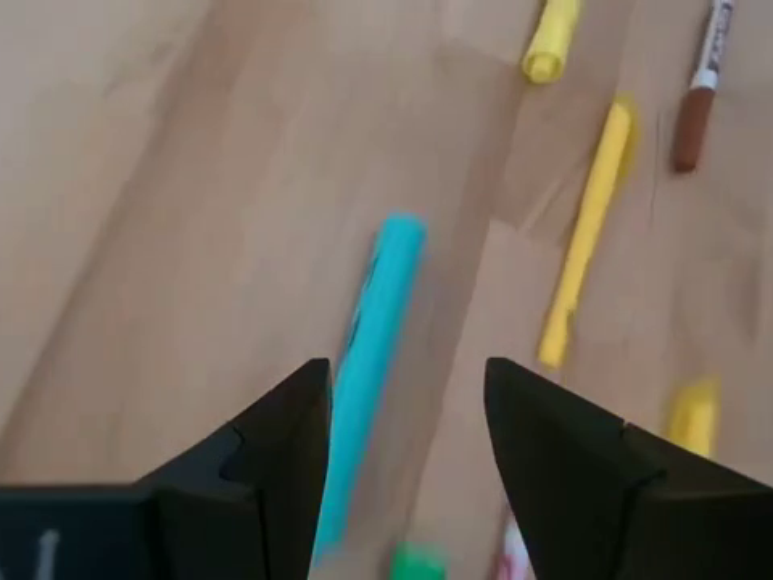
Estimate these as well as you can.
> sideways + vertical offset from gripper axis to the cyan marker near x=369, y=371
0.9cm to the left and 3.3cm down
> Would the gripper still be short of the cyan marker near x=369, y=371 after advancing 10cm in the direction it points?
no
